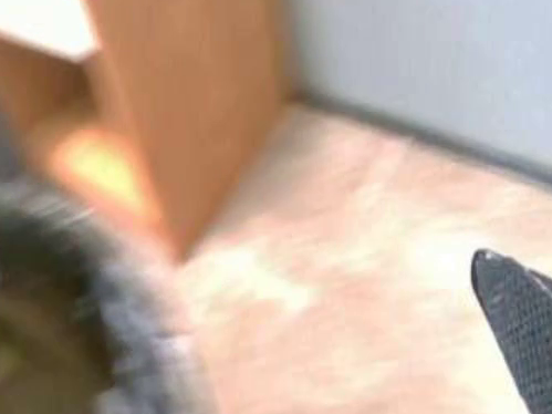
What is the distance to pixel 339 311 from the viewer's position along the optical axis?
703mm

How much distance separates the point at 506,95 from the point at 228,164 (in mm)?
383

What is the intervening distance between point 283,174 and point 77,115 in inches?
15.30

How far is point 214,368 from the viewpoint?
0.69 meters

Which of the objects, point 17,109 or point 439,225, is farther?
point 17,109

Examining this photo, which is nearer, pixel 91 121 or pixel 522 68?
pixel 522 68

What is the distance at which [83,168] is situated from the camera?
86.3 cm

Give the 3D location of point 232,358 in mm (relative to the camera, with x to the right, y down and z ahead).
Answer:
(-57, 148, 697)

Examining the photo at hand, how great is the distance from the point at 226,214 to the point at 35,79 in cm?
42.3

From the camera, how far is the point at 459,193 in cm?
76.7

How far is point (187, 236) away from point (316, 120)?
0.852 feet

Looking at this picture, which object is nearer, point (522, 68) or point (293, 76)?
point (522, 68)

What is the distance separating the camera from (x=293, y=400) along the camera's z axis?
2.126 ft

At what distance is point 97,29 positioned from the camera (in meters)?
0.60

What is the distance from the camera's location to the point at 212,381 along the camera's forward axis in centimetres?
68.5

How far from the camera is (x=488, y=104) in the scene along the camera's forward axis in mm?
742

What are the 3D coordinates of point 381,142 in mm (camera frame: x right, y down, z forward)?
(152, -71, 851)

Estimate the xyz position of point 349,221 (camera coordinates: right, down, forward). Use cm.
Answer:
(9.8, 1.7, 78.0)

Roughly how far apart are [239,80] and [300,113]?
0.432ft

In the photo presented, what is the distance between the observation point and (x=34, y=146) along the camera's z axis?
926 millimetres

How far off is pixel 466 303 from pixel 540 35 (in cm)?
23.5
